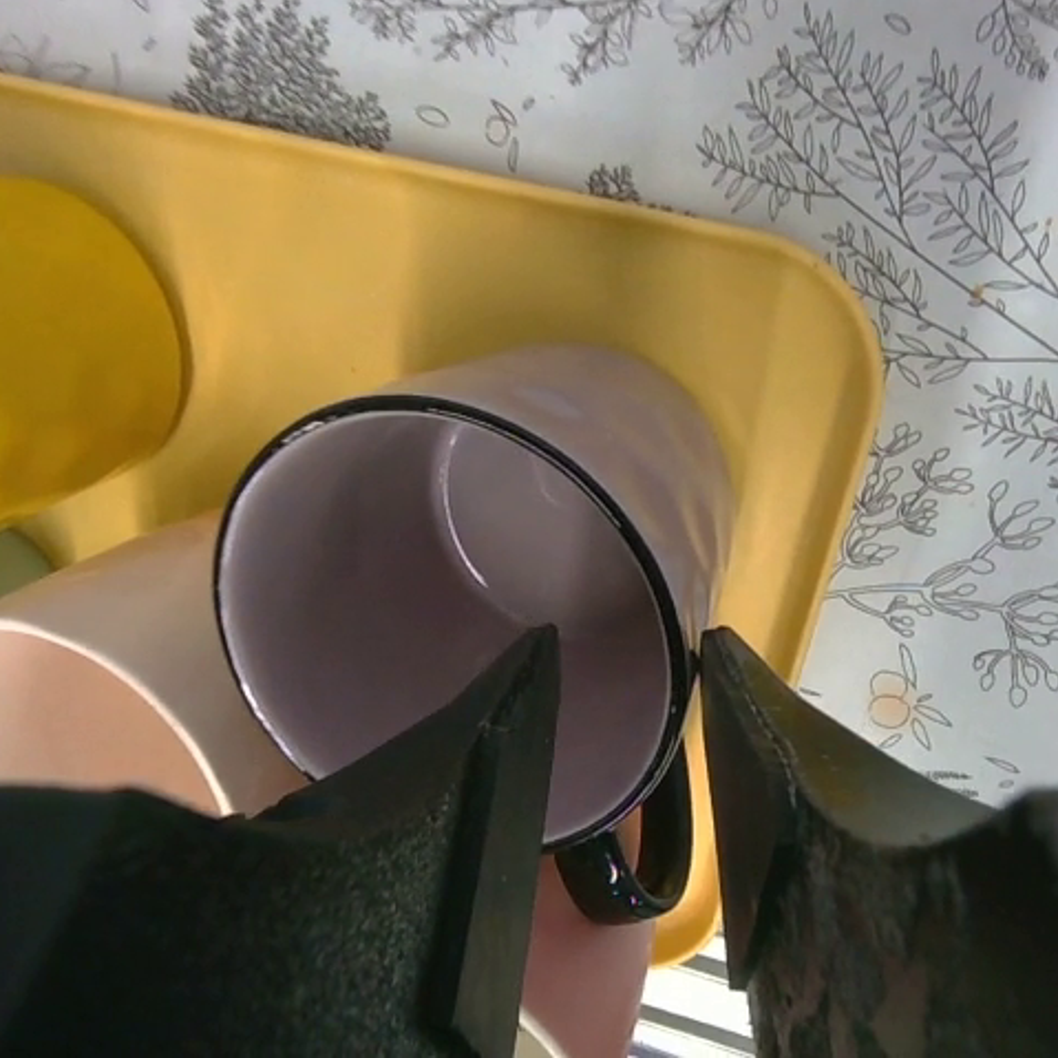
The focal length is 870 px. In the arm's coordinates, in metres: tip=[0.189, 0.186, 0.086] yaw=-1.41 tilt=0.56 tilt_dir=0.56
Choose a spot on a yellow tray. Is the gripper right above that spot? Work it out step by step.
Yellow tray: pixel (332, 272)
Spot straight below the gripper: (706, 504)
Offset right in the image ≈ -0.098 m
Offset up in the image ≈ 0.057 m
Image right, in the arm's axes = (cos(yaw), sin(yaw)) = (cos(-1.41), sin(-1.41)) = (0.160, -0.987)
Image up, in the arm's axes = (-sin(yaw), cos(yaw)) = (0.987, 0.160)
Move = offset right · image right + offset up · image up = -0.098 · (0.160, -0.987) + 0.057 · (0.987, 0.160) = (0.041, 0.106) m
Goal = tip + move = (0.189, 0.186) + (0.041, 0.106) = (0.230, 0.292) m
Distance to move = √(0.041² + 0.106²) = 0.114 m
Lined up (within 0.02 m)? 0.114 ≥ 0.02, so no
